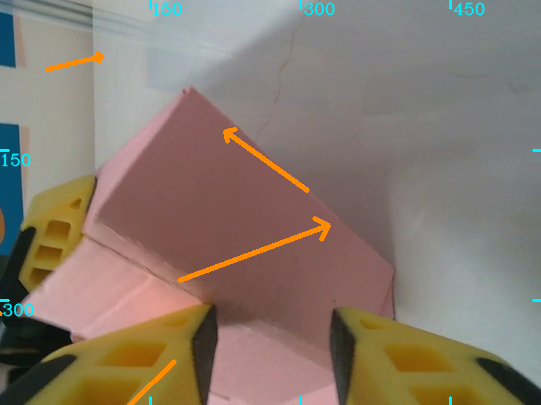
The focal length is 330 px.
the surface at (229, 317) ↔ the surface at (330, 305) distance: 0.035 meters.
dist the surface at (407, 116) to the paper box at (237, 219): 0.078 meters.
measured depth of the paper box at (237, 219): 0.089 meters.
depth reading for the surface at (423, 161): 0.119 meters.
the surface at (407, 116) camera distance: 0.123 meters.
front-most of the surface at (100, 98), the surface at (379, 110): The surface at (379, 110).
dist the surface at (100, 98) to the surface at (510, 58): 0.674 meters.
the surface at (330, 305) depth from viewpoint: 0.107 meters.
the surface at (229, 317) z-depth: 0.090 meters.
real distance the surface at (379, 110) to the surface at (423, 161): 0.028 meters.
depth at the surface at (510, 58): 0.096 meters.
